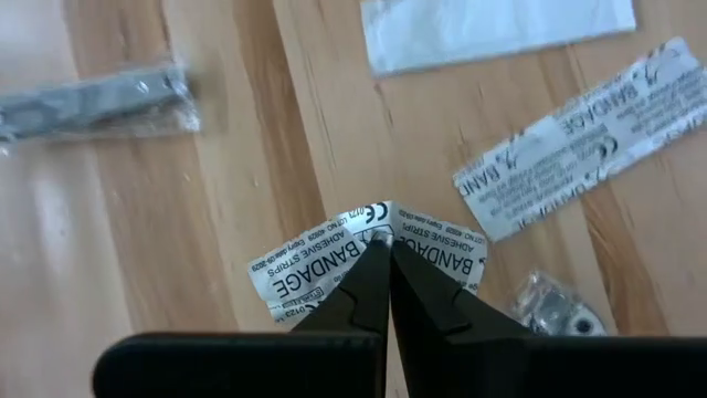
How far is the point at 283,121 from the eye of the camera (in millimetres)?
136

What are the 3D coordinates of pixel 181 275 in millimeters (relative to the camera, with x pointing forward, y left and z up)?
(140, 69, -29)

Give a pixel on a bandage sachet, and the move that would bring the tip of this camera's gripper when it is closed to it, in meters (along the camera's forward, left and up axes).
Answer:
[365,257], offset (-0.017, 0.008, 0.005)

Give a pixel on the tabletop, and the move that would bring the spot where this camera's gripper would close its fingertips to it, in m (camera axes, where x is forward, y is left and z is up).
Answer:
(255, 166), offset (0.028, 0.049, 0.033)

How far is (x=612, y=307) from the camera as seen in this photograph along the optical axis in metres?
0.120

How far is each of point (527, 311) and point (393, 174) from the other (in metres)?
0.066

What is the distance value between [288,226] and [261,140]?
1.35 inches

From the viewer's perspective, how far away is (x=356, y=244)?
4.32 inches

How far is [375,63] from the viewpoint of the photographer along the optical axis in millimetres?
132

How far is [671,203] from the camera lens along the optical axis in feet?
0.390

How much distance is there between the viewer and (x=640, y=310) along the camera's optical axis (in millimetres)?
119

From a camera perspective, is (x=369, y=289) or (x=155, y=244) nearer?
(x=369, y=289)

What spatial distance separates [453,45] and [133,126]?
5.02 inches

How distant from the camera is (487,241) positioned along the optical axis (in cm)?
12.6

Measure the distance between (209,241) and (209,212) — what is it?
0.011 metres

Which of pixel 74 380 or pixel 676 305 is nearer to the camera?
pixel 676 305

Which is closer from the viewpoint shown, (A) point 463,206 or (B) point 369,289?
(B) point 369,289

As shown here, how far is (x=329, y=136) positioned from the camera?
134 mm

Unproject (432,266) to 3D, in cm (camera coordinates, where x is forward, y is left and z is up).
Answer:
(8.6, -1.8, -1.6)
